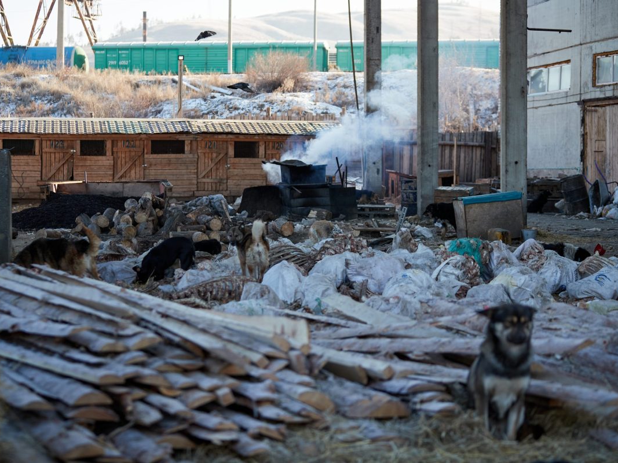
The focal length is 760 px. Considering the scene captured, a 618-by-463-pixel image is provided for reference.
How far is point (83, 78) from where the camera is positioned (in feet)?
174

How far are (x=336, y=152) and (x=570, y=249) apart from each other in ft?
57.1

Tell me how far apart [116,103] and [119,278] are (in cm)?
4036

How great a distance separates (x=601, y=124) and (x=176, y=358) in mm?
25381

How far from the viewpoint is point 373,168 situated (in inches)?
1036

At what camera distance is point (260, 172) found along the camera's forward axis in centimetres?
3104

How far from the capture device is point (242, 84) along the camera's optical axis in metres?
50.9

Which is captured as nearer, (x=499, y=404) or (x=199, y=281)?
(x=499, y=404)

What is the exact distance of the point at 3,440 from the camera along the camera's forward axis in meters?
3.79

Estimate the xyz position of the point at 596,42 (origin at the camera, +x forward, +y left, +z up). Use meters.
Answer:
(26.91, -10.18, 6.69)

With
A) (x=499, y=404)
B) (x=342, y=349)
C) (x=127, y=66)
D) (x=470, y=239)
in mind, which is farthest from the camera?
(x=127, y=66)

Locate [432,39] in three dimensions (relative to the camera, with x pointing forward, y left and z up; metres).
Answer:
(21.63, -3.51, 5.47)

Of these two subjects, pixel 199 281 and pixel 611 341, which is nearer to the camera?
pixel 611 341

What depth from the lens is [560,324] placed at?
257 inches

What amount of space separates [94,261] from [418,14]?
46.8ft

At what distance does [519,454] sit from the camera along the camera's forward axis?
4.43 metres

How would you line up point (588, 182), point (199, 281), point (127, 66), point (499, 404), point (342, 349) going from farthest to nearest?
point (127, 66), point (588, 182), point (199, 281), point (342, 349), point (499, 404)

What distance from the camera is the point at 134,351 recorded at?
4.57 meters

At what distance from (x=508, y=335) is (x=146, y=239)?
1262cm

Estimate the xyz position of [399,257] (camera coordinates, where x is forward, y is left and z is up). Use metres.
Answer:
(11.48, -1.36, -0.39)

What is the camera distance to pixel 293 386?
4625mm

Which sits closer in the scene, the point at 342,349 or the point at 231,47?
the point at 342,349

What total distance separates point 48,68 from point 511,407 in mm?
56898
